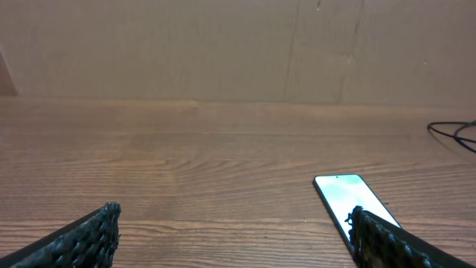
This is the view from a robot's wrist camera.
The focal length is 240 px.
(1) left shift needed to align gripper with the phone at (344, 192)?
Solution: No
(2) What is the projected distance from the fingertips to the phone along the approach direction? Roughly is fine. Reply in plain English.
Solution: Close to 197 mm.
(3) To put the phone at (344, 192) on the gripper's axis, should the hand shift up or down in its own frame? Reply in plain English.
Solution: Move the gripper down.
